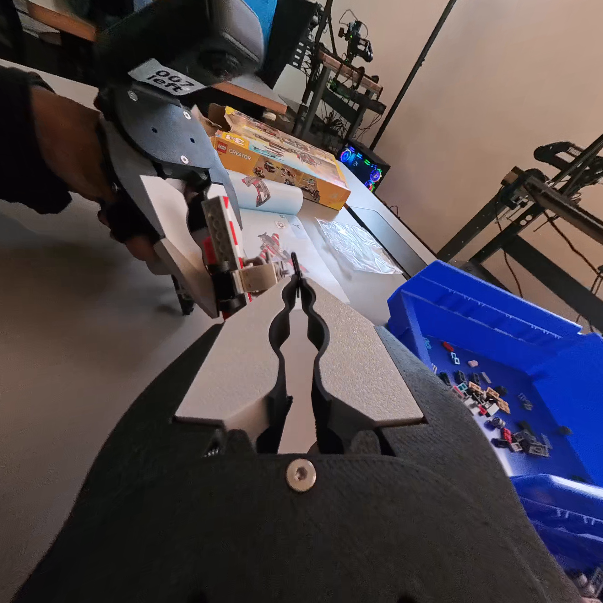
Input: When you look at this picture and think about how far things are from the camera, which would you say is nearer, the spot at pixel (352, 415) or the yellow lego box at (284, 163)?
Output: spot at pixel (352, 415)
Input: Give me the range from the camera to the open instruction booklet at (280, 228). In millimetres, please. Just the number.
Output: 389
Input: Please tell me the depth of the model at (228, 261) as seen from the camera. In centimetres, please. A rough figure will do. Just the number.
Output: 16
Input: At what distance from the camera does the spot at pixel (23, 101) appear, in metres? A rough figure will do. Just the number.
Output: 0.16
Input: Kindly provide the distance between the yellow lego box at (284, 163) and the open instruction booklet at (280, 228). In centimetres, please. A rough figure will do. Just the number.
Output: 15
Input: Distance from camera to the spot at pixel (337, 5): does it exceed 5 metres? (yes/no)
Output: No
